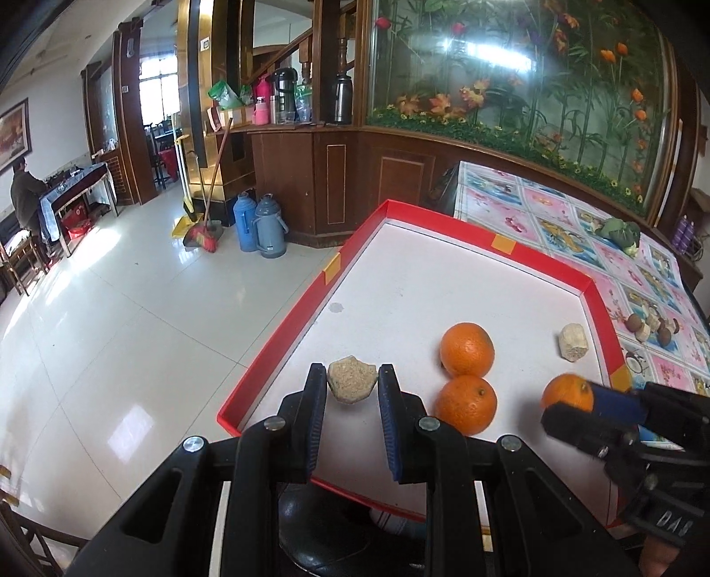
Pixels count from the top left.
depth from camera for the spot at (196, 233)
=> 165cm
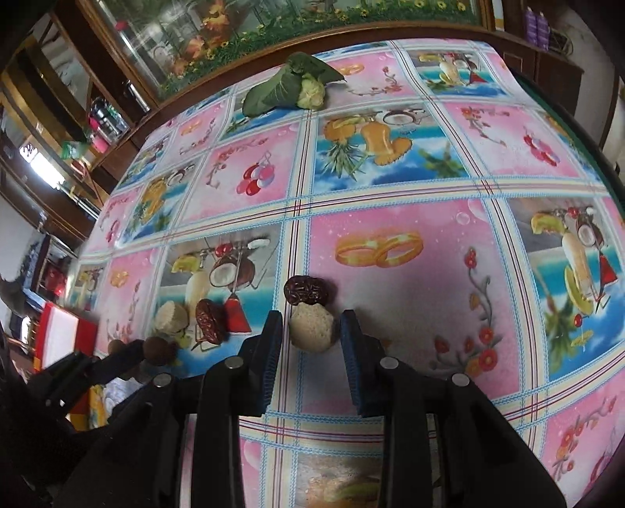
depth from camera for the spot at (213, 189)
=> 23cm
